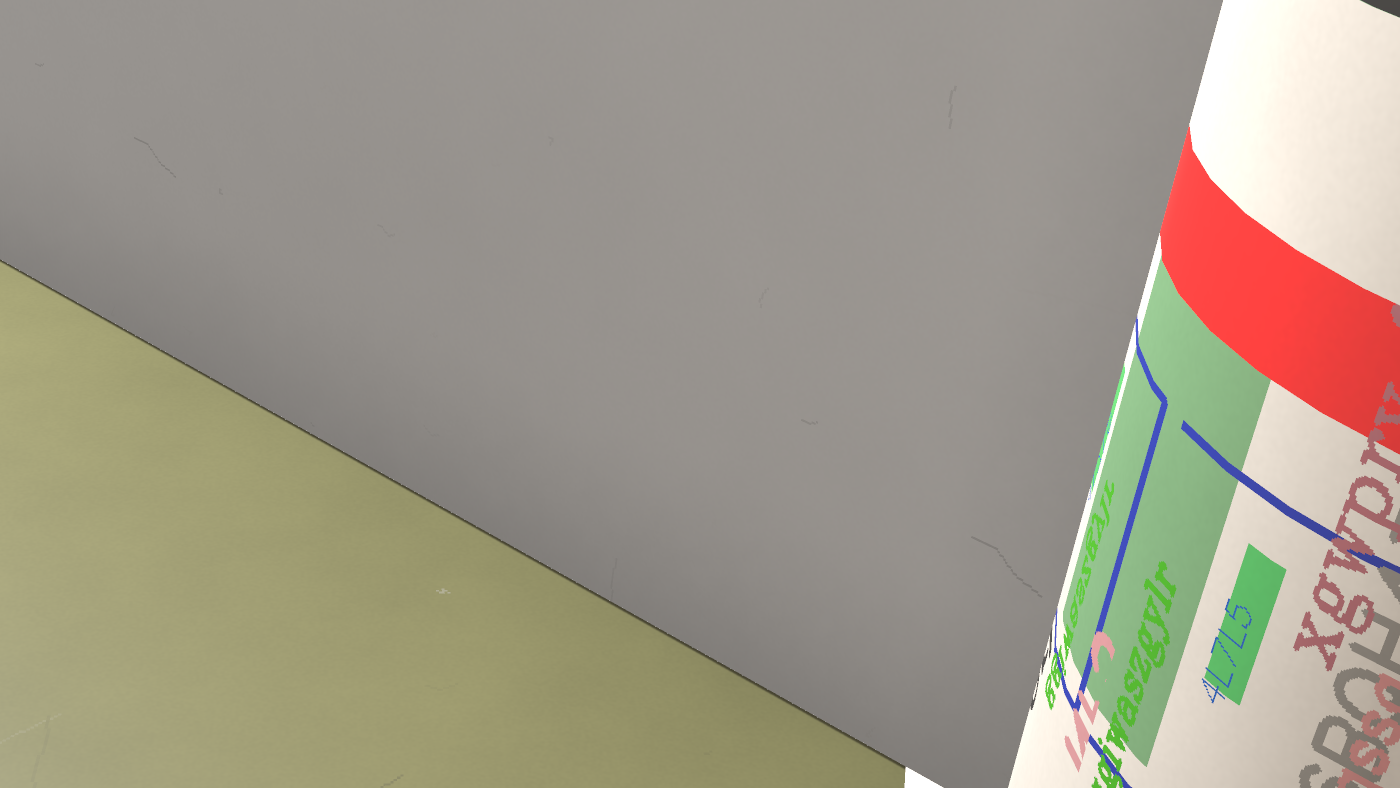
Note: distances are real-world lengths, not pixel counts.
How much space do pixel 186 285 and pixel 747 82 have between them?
0.513ft

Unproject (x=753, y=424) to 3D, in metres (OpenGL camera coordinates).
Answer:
(0.009, -0.005, -0.286)

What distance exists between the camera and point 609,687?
299 millimetres

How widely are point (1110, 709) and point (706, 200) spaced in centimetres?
12.2

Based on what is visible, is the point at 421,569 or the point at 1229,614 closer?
the point at 1229,614

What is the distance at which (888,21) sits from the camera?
0.808 ft

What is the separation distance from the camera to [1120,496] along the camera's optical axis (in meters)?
0.179

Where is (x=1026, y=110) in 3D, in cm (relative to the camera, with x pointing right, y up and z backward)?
(4.4, 3.9, -23.8)

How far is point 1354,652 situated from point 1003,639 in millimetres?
119

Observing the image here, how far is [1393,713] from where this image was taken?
0.497 feet

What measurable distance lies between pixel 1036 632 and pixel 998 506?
21mm

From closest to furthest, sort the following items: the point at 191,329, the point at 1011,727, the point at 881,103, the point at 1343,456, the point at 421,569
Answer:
the point at 1343,456 < the point at 881,103 < the point at 1011,727 < the point at 421,569 < the point at 191,329

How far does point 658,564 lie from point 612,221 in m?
0.062

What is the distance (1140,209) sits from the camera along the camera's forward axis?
0.233 m

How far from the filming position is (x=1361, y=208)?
14.3cm

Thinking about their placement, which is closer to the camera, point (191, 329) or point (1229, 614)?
point (1229, 614)

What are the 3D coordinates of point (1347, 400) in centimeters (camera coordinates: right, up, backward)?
(5.4, -0.1, -14.7)

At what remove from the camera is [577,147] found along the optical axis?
28.9 cm

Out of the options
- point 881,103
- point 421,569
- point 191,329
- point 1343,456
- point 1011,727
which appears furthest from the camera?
point 191,329

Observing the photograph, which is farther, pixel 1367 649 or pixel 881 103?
pixel 881 103

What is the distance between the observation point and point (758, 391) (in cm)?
28.3

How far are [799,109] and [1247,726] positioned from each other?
12.7 cm

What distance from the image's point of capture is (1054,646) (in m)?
0.198
